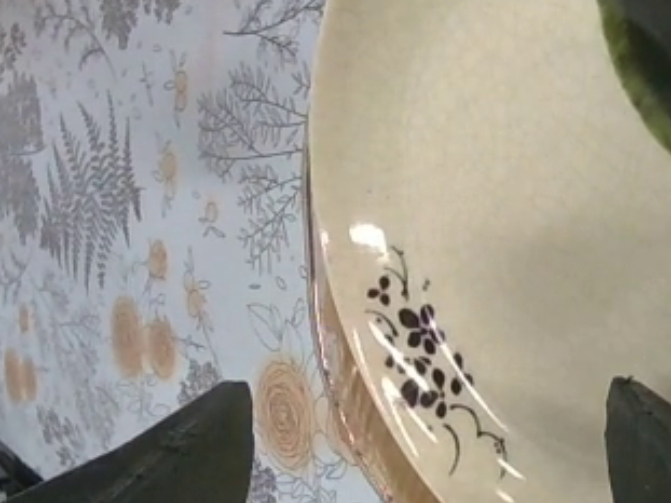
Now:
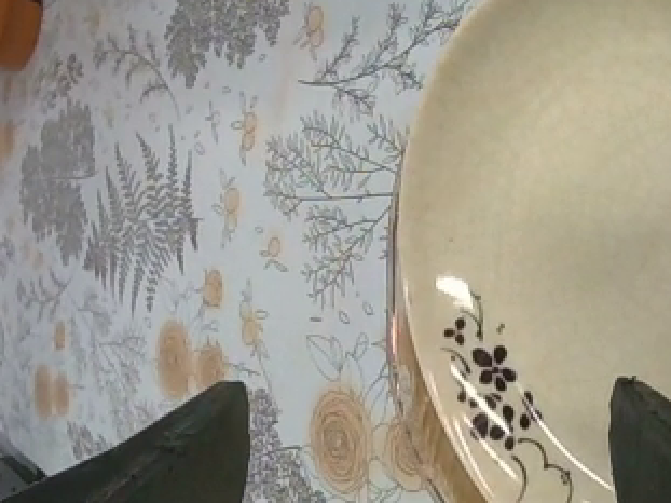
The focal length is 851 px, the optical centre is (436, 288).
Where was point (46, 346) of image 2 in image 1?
[12, 329]
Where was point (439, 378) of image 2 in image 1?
[365, 343]
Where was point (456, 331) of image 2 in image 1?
[380, 290]
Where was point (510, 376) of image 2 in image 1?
[439, 338]
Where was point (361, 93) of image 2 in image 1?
[284, 40]
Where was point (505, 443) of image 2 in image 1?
[437, 411]
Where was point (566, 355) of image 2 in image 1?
[492, 311]
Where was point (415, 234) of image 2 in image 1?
[329, 186]
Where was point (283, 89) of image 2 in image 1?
[210, 43]
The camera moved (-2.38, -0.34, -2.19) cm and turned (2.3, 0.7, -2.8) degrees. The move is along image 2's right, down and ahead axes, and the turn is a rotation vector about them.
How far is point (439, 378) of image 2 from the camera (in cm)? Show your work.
Same point in image 1: (365, 343)
Lens distortion: small
Corrected for the turn = (365, 343) rotated by (-2.3, -0.7, 2.8) degrees = (351, 374)
Parallax in x = 351 - 439 = -88 px
Pixels from centre = 351 - 436 = -85 px
Depth = (focal length * move right - pixels from centre * move ahead) / parallax = (851 * (-2.38) - (-85) * (-2.19)) / (-88) = (-2025.38 - 186.15) / (-88) = -2211.53 / (-88) = 25.1 cm
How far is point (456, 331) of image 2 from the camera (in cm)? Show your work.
Same point in image 1: (380, 290)
Lens distortion: small
Corrected for the turn = (380, 290) rotated by (-2.3, -0.7, 2.8) degrees = (369, 321)
Parallax in x = 369 - 456 = -87 px
Pixels from centre = 369 - 436 = -67 px
Depth = (focal length * move right - pixels from centre * move ahead) / parallax = (851 * (-2.38) - (-67) * (-2.19)) / (-87) = (-2025.38 - 146.73) / (-87) = -2172.11 / (-87) = 25.0 cm
